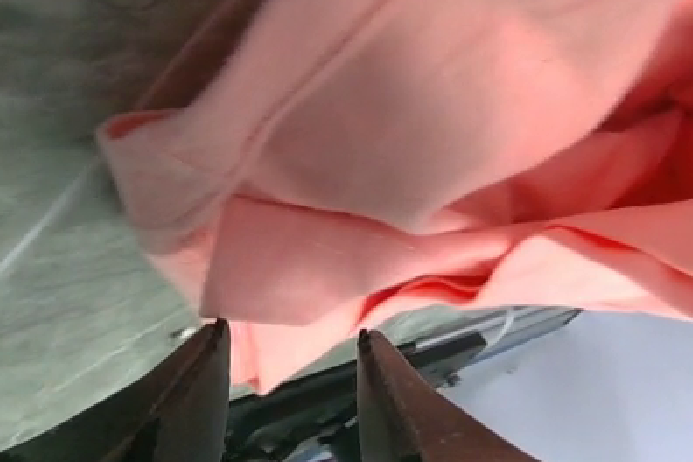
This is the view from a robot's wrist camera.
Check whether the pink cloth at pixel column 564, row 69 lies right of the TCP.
yes
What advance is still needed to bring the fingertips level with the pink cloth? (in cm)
2.4 cm
